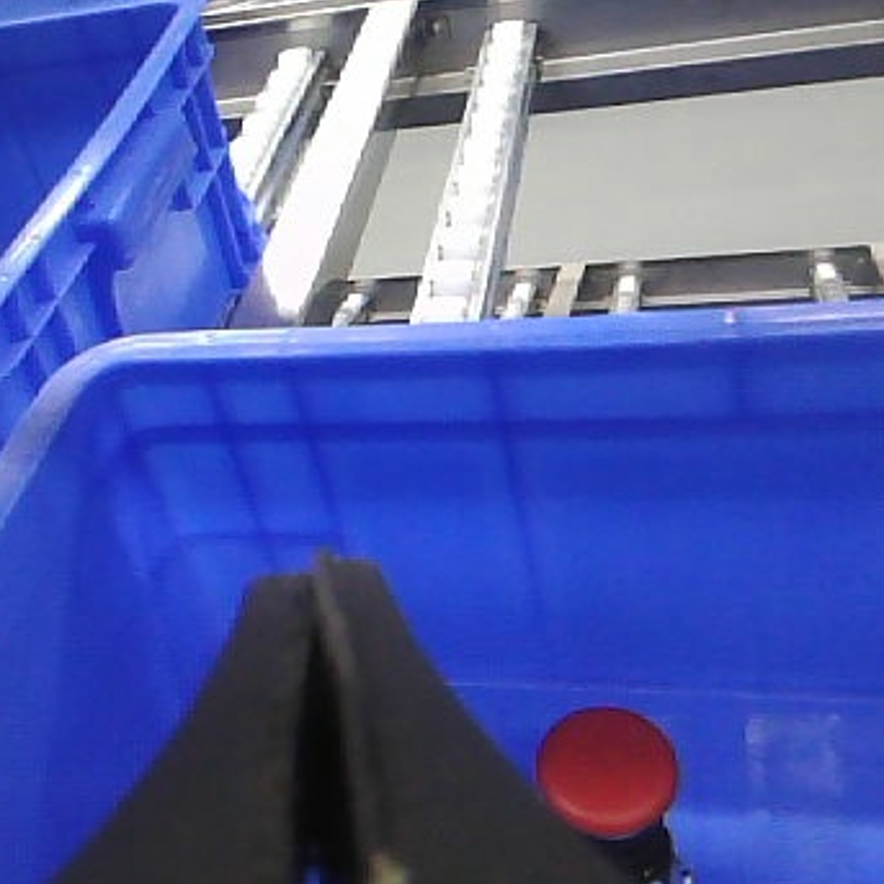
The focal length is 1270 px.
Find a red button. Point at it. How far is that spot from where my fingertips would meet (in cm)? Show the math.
Where the fingertips would meet: pixel (323, 667), depth: about 11.7 cm
Red button: pixel (604, 766), depth: about 35.7 cm
Ahead = object depth - fingertip depth = 35.7 - 11.7 = 24.0 cm
Right of the fingertips: about 8.5 cm
Down from the fingertips: about 9.3 cm
Straight-line distance = sqrt(ahead^2 + right^2 + down^2) = sqrt(24.0^2 + 8.5^2 + 9.3^2) = 27.1 cm
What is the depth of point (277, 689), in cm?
9.0
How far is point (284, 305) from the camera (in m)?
0.698
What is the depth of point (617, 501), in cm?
40.3
